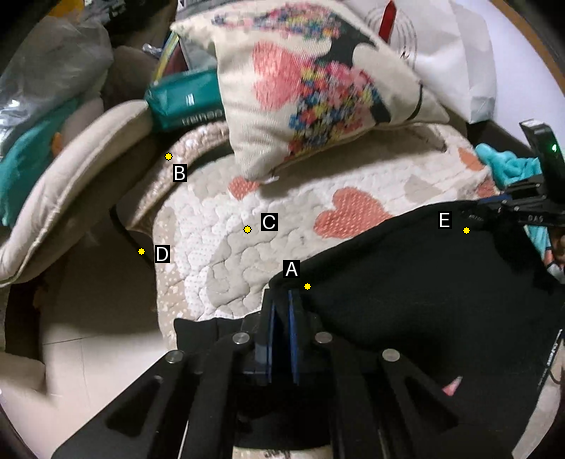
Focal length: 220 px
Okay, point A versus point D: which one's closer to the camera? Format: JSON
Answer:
{"estimate": "point A"}
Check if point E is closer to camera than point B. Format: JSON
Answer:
{"estimate": true}
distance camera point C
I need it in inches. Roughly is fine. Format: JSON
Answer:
{"estimate_in": 8}
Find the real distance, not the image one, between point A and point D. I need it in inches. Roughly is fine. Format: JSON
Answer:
{"estimate_in": 18}
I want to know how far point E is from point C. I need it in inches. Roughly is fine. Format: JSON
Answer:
{"estimate_in": 10}
